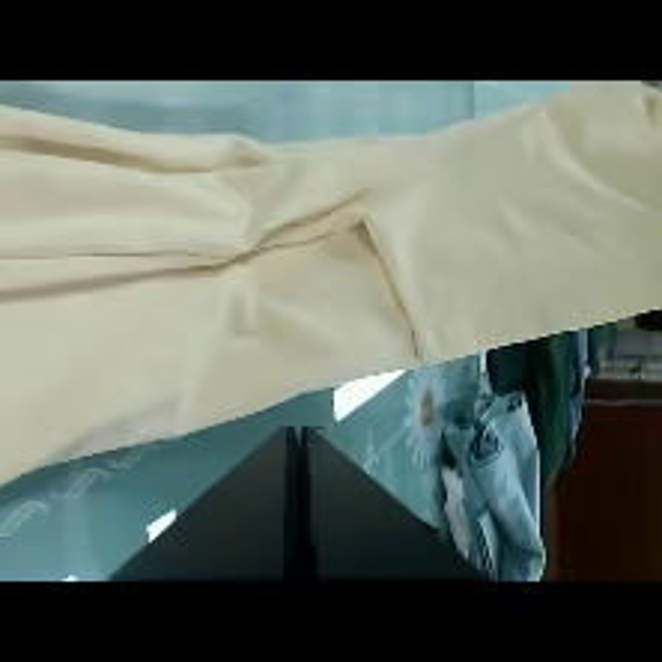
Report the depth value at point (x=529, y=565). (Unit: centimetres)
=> roughly 76.9 centimetres
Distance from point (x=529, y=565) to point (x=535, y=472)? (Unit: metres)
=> roughly 0.100 metres
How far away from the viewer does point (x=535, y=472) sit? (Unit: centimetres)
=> roughly 80.2 centimetres
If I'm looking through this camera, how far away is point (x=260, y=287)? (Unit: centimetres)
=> roughly 41.3 centimetres
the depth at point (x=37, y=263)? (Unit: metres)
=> roughly 0.288 metres
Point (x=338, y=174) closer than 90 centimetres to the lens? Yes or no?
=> yes
